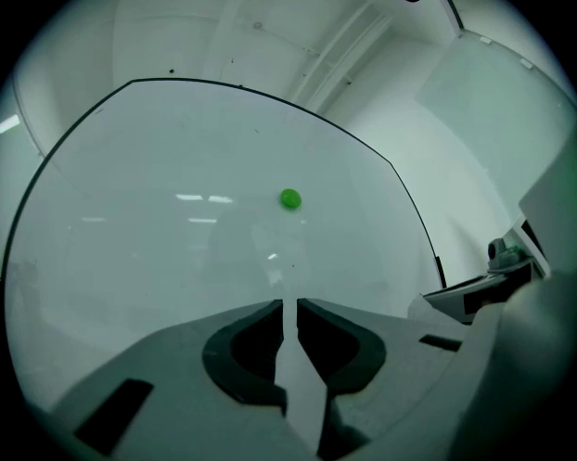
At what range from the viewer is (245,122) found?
0.749 ft

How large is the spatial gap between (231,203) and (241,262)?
0.219 ft

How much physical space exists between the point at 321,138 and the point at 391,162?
115.2 centimetres

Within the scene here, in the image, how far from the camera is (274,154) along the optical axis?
0.720 ft

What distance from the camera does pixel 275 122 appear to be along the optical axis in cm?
27.3

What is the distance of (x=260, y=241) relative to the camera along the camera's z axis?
0.146 m

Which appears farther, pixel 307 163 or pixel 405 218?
pixel 405 218

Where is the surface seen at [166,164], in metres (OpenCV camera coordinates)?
(-0.150, -0.082, 0.131)

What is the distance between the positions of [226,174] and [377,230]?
28.7cm

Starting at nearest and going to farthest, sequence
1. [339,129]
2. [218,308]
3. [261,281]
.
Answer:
[218,308], [261,281], [339,129]

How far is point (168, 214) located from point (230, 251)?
2.96 inches

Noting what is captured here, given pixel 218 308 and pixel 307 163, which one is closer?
pixel 218 308

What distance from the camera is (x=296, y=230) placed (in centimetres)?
17.2

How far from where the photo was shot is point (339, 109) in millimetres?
1579

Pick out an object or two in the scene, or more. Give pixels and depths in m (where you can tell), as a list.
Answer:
- paper (299,384)
- magnet (291,198): 0.184 m

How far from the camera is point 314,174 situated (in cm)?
24.4

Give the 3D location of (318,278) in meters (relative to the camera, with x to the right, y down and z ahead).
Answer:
(0.035, 0.057, 0.157)

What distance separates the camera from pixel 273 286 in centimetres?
13.2
